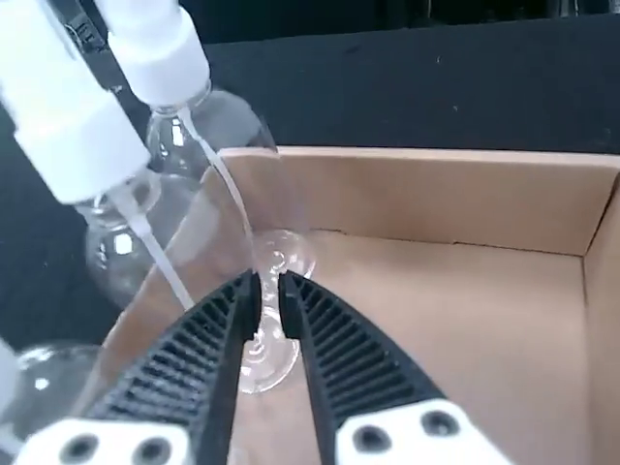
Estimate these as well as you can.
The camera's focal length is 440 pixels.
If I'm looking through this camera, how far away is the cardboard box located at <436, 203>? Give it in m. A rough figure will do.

0.19 m.

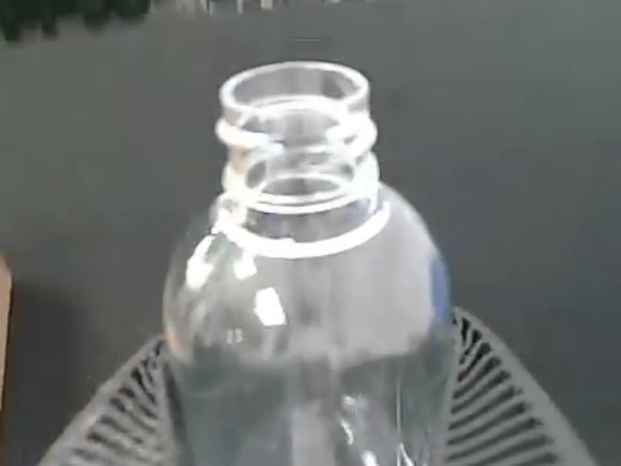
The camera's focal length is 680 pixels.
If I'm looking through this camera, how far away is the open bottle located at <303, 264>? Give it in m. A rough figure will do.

0.10 m.

